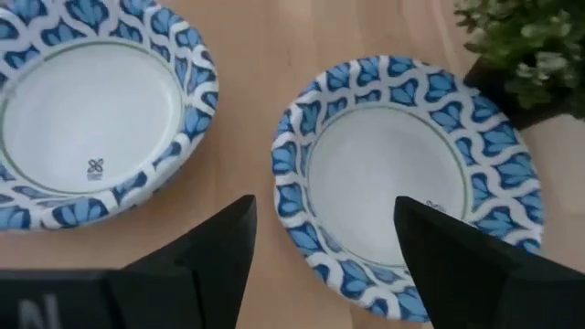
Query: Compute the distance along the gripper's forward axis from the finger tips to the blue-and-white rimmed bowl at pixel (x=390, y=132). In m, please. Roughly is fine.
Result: 0.15 metres
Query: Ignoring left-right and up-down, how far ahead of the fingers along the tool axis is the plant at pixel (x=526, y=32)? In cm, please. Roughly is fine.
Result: 5 centimetres
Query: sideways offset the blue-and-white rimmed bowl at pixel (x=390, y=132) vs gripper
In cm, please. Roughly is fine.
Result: right by 7 centimetres
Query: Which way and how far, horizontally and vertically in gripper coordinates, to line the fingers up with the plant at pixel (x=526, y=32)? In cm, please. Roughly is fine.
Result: right by 10 centimetres, then up by 6 centimetres
